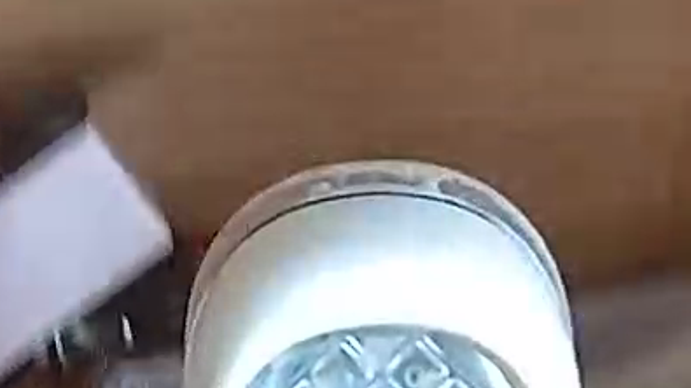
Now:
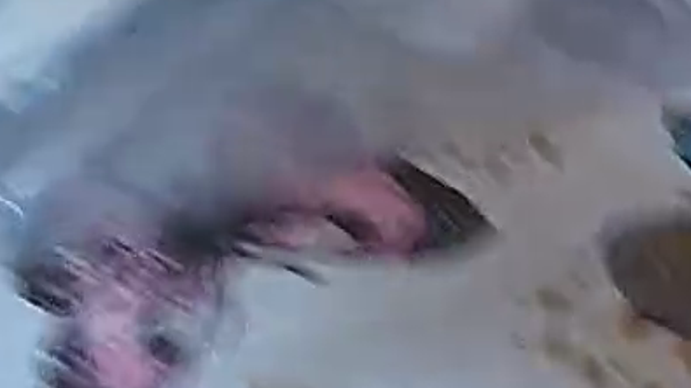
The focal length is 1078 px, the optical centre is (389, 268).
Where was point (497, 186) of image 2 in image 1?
out of view
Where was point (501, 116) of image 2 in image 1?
out of view
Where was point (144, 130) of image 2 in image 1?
out of view
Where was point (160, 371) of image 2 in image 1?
out of view
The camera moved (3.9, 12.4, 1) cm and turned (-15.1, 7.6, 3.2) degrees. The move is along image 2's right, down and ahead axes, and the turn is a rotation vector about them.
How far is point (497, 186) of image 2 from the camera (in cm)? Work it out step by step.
Same point in image 1: out of view, so can't triangulate
Depth ≈ 19.1 cm
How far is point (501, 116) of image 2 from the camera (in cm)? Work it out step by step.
Same point in image 1: out of view, so can't triangulate
Depth ≈ 19.4 cm
